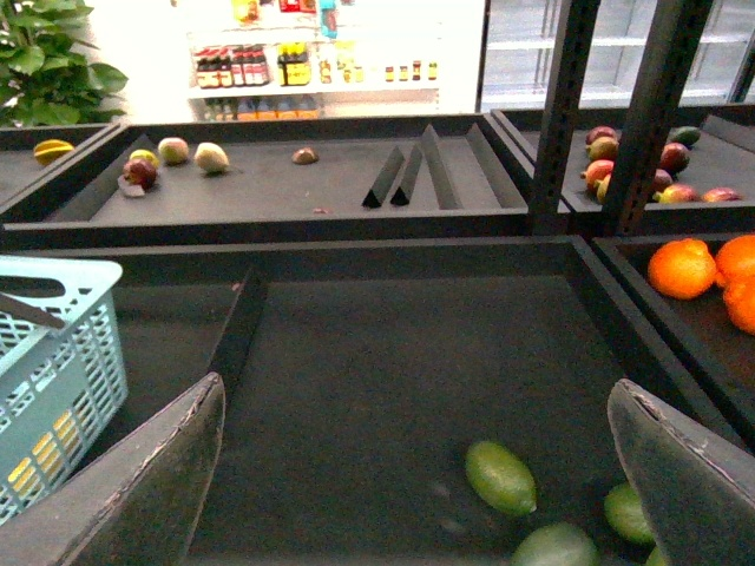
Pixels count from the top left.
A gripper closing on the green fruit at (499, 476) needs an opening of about 5.6cm.
